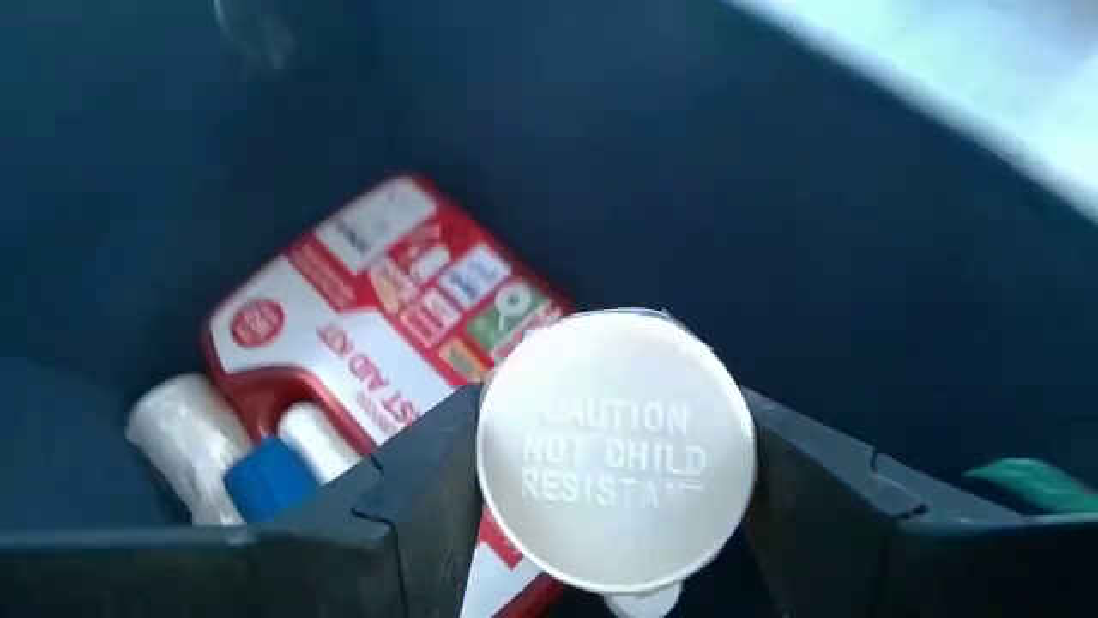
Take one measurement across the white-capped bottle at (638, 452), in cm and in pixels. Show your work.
True span ~ 4.5 cm
Edge pixels: (477, 452), (755, 452)
Apparent span = 755 - 477 = 278 px
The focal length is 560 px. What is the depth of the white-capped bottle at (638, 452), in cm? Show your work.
Distance = focal length * true span / apparent span = 560 * 4.5 / 278 = 9.1 cm
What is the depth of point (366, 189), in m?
0.354
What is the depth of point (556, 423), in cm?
9.2
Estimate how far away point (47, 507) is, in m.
0.219
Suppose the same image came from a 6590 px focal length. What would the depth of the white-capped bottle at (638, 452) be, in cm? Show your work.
Distance = focal length * true span / apparent span = 6590 * 4.5 / 278 = 106.7 cm
